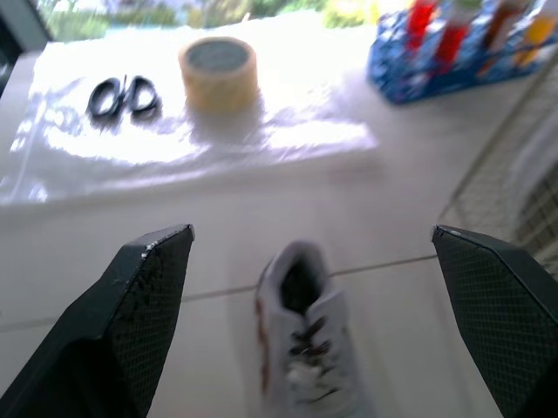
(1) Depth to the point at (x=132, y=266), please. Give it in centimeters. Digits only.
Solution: 6.8
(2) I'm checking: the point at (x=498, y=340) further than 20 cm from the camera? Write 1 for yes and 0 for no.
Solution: 0
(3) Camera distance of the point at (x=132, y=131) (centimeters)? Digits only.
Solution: 38.2
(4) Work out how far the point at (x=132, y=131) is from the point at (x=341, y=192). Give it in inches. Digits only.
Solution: 9.4
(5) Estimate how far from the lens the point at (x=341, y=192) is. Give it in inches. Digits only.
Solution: 13.2
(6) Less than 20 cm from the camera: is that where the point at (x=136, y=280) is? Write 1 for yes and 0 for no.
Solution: 1
